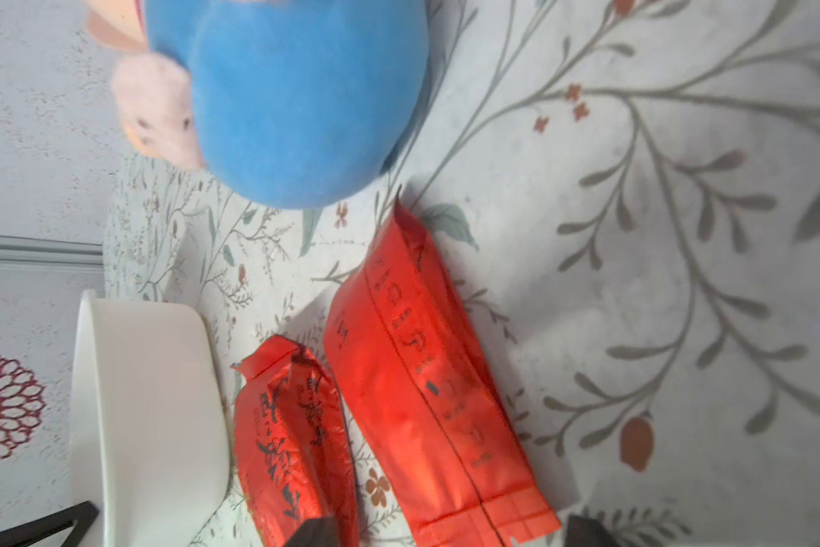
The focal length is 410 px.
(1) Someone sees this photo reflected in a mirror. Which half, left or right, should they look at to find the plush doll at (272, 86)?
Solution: right
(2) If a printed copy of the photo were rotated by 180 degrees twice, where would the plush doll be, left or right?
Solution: left
